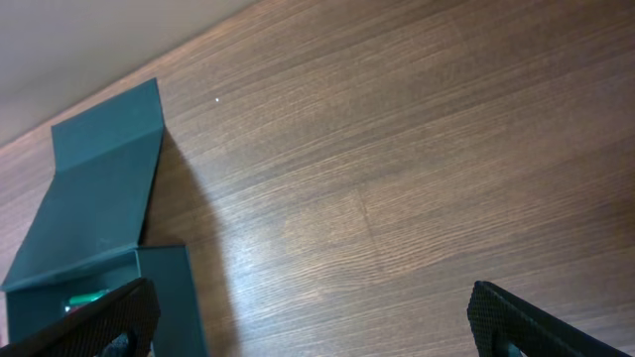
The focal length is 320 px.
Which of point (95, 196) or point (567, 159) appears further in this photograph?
point (95, 196)

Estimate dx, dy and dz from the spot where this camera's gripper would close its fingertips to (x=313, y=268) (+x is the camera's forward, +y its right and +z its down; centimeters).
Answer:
(26.6, -0.1, 6.7)

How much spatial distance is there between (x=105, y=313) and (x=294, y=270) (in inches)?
11.98

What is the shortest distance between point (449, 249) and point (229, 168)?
27.1cm

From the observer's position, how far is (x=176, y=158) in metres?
0.43

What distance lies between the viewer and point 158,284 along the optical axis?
34.9cm

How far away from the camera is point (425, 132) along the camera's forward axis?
1.148ft

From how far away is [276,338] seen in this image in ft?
1.18

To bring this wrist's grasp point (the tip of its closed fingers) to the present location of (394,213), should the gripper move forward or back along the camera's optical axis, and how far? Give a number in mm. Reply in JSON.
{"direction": "forward", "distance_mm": 251}

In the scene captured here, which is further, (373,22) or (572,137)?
(373,22)

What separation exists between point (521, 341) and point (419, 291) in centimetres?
27.5

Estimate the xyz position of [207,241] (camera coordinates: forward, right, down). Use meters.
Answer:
(0.399, -0.132, 0.080)

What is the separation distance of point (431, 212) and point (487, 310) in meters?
0.26

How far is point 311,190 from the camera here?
37.4 centimetres

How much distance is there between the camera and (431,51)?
1.185 feet

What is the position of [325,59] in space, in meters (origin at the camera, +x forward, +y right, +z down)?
(0.393, 0.014, -0.144)

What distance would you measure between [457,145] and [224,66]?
30.8cm

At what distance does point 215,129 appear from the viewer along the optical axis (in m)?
0.42

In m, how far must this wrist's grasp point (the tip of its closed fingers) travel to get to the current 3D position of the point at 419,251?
0.27

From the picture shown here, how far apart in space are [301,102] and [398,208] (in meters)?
0.17

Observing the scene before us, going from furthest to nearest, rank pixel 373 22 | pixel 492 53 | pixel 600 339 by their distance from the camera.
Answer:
1. pixel 373 22
2. pixel 492 53
3. pixel 600 339

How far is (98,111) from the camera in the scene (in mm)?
477

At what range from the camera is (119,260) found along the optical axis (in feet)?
1.20

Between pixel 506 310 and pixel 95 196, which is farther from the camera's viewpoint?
pixel 95 196

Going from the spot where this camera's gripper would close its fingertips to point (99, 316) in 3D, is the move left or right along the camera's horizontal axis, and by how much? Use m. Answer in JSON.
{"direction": "left", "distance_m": 0.047}

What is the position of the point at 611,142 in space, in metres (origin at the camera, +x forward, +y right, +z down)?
(0.303, 0.283, -0.033)

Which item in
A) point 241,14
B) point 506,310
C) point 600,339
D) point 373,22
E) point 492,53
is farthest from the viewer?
point 241,14
